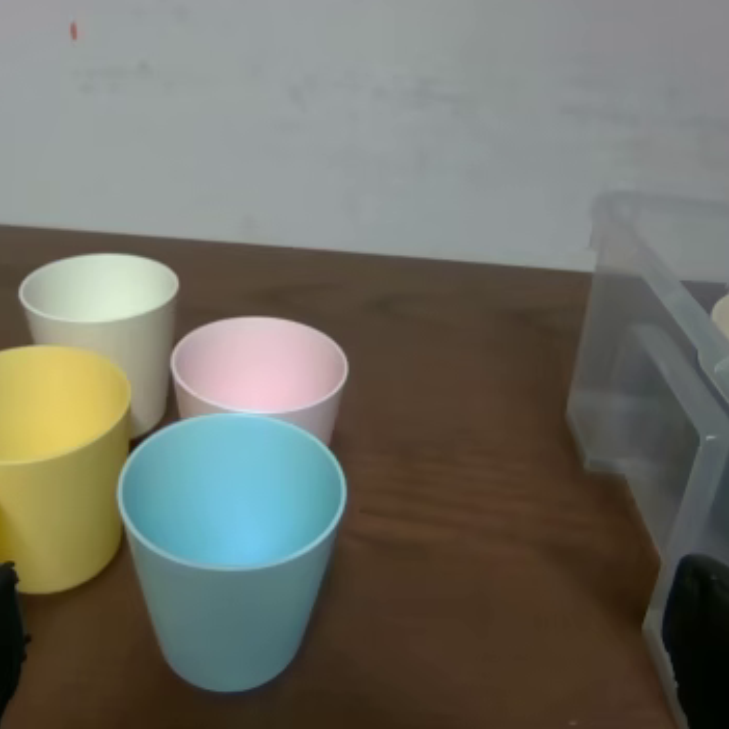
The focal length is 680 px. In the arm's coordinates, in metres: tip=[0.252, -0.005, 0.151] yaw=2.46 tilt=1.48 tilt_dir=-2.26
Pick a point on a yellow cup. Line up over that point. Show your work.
Yellow cup: pixel (23, 414)
Where the gripper would land: below the picture
Gap right in the picture ≈ -0.125 m
Gap up in the picture ≈ 0.176 m
Picture right, in the arm's axes = (cos(yaw), sin(yaw)) = (cos(2.46), sin(2.46)) = (-0.777, 0.630)
Picture up, in the arm's axes = (-sin(yaw), cos(yaw)) = (-0.630, -0.777)
Move = gap right × picture right + gap up × picture up = -0.125 × (-0.777, 0.630) + 0.176 × (-0.630, -0.777) = (-0.014, -0.216) m
Target = tip + move = (0.252, -0.005) + (-0.014, -0.216) = (0.238, -0.221) m
Distance to move = √((-0.014)² + (-0.216)²) = 0.216 m
Lined up before moving (within 0.02 m)? 0.216 ≥ 0.02, so no
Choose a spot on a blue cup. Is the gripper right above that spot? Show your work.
Blue cup: pixel (231, 482)
Where the gripper would land: below the picture
Gap right in the picture ≈ -0.028 m
Gap up in the picture ≈ 0.142 m
Picture right, in the arm's axes = (cos(yaw), sin(yaw)) = (cos(2.46), sin(2.46)) = (-0.777, 0.630)
Picture up, in the arm's axes = (-sin(yaw), cos(yaw)) = (-0.630, -0.777)
Move = gap right × picture right + gap up × picture up = -0.028 × (-0.777, 0.630) + 0.142 × (-0.630, -0.777) = (-0.068, -0.128) m
Target = tip + move = (0.252, -0.005) + (-0.068, -0.128) = (0.184, -0.133) m
Distance to move = √((-0.068)² + (-0.128)²) = 0.145 m
Lined up (within 0.02 m)? 0.145 ≥ 0.02, so no
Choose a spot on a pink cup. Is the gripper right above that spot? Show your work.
Pink cup: pixel (254, 364)
Where the gripper would land: below the picture
Gap right in the picture ≈ -0.028 m
Gap up in the picture ≈ 0.220 m
Picture right, in the arm's axes = (cos(yaw), sin(yaw)) = (cos(2.46), sin(2.46)) = (-0.777, 0.630)
Picture up, in the arm's axes = (-sin(yaw), cos(yaw)) = (-0.630, -0.777)
Move = gap right × picture right + gap up × picture up = -0.028 × (-0.777, 0.630) + 0.220 × (-0.630, -0.777) = (-0.117, -0.189) m
Target = tip + move = (0.252, -0.005) + (-0.117, -0.189) = (0.135, -0.194) m
Distance to move = √((-0.117)² + (-0.189)²) = 0.222 m
Lined up (within 0.02 m)? 0.222 ≥ 0.02, so no
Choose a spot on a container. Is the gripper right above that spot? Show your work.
Container: pixel (655, 358)
Where the gripper would land: below the picture
Gap right in the picture ≈ 0.145 m
Gap up in the picture ≈ 0.182 m
Picture right, in the arm's axes = (cos(yaw), sin(yaw)) = (cos(2.46), sin(2.46)) = (-0.777, 0.630)
Picture up, in the arm's axes = (-sin(yaw), cos(yaw)) = (-0.630, -0.777)
Move = gap right × picture right + gap up × picture up = 0.145 × (-0.777, 0.630) + 0.182 × (-0.630, -0.777) = (-0.227, -0.050) m
Target = tip + move = (0.252, -0.005) + (-0.227, -0.050) = (0.025, -0.055) m
Distance to move = √((-0.227)² + (-0.050)²) = 0.232 m
Lined up (within 0.02 m)? 0.232 ≥ 0.02, so no
